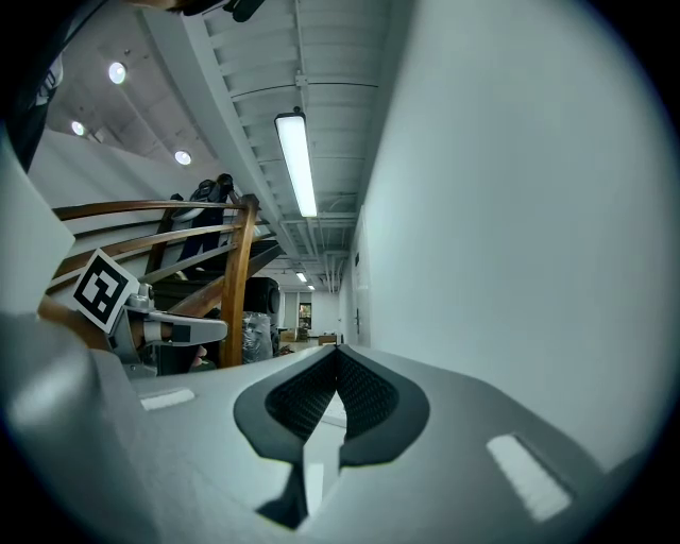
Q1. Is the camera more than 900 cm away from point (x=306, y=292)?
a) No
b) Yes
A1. a)

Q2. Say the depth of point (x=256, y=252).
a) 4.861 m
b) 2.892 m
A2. b)

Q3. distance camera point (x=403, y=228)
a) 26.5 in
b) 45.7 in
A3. a)

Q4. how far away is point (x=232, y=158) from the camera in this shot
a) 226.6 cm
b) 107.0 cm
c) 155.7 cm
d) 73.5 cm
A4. b)

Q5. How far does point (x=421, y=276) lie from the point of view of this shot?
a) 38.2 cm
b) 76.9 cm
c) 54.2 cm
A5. c)

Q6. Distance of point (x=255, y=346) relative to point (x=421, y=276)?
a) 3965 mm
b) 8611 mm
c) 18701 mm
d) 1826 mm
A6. d)

